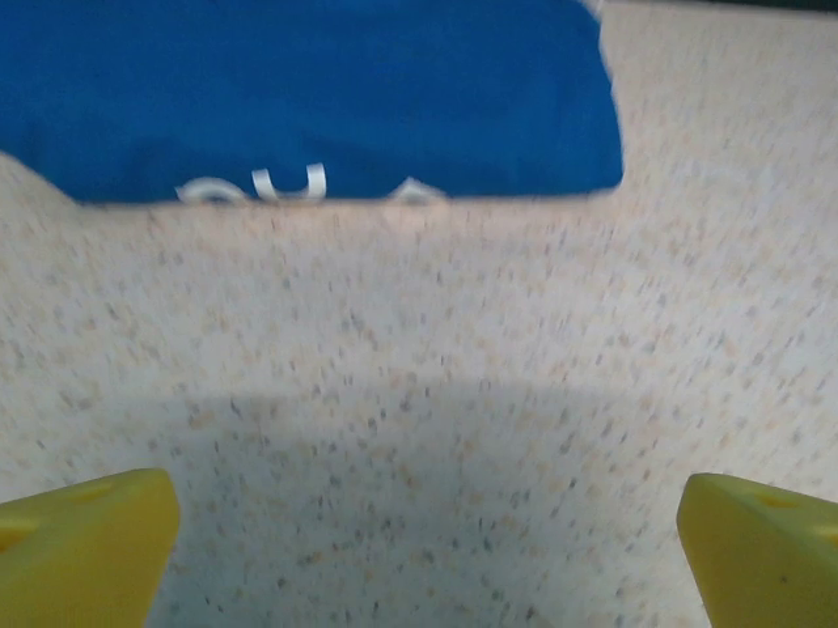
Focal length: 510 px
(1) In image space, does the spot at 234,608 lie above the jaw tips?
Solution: No
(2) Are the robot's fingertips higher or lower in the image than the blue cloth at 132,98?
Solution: Lower
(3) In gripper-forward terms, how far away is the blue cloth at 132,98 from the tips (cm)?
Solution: About 13.6 centimetres
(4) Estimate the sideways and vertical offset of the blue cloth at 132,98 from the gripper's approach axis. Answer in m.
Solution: Left 0.111 metres, then up 0.059 metres
